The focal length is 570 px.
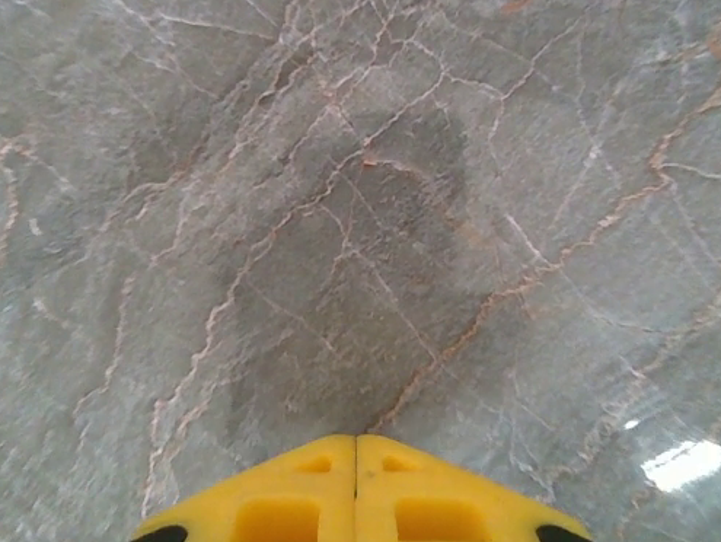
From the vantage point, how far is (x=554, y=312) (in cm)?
10.0

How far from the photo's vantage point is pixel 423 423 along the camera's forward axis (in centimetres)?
10.4

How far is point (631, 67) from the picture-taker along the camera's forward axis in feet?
0.30

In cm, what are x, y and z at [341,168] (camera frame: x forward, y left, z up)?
(9.7, 0.3, 1.8)

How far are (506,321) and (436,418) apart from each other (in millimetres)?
22

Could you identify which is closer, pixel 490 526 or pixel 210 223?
pixel 490 526

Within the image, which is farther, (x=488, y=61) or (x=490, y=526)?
(x=488, y=61)

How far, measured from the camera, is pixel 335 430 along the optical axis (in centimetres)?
10.5

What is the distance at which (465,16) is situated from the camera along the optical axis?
0.303 feet

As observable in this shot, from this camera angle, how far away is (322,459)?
8.2 cm

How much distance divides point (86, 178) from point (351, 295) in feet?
0.17

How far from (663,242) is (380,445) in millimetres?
59

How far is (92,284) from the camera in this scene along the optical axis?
0.334 ft

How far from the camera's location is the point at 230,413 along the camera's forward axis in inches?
4.14

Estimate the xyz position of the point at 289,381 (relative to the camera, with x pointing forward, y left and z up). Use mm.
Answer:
(104, 13, -20)

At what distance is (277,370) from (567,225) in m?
0.06

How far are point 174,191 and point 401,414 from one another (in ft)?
0.19

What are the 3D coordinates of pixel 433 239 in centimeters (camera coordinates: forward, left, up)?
(9.9, -1.3, 0.5)

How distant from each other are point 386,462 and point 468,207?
0.04 meters

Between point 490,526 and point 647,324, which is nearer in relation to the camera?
point 490,526

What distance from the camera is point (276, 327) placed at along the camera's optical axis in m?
0.10
